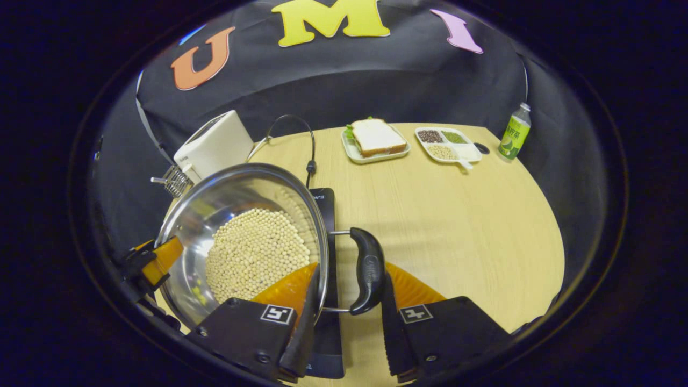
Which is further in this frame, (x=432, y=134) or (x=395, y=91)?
(x=395, y=91)

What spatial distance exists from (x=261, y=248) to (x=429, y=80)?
28.95 inches

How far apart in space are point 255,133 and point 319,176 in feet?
1.392

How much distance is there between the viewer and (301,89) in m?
0.456

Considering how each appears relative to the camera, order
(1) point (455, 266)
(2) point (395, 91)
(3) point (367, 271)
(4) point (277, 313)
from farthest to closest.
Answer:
(2) point (395, 91), (1) point (455, 266), (3) point (367, 271), (4) point (277, 313)

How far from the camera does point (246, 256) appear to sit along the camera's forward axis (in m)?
0.186

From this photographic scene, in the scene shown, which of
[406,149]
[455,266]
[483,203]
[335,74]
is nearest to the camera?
[455,266]

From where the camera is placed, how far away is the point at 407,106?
0.539 m

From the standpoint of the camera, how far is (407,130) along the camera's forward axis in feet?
1.491

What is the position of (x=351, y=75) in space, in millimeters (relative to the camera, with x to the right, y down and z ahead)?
(19, -459, 436)

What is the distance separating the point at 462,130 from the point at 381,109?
0.995 feet

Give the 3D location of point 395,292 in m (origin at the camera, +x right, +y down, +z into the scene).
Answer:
(0.030, 0.064, 0.086)

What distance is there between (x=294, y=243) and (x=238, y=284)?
10.2 cm

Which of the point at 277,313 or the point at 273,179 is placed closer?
the point at 277,313

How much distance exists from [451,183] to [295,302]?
36.2 centimetres

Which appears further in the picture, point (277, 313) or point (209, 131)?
point (209, 131)

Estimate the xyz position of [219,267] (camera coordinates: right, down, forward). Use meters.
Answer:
(-0.175, 0.110, 0.174)

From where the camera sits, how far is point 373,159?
0.371m

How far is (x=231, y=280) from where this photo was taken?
0.163 meters

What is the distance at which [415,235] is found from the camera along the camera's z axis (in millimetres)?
262

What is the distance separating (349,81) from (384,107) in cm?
17.0

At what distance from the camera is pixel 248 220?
0.729 feet

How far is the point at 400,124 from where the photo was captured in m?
0.482
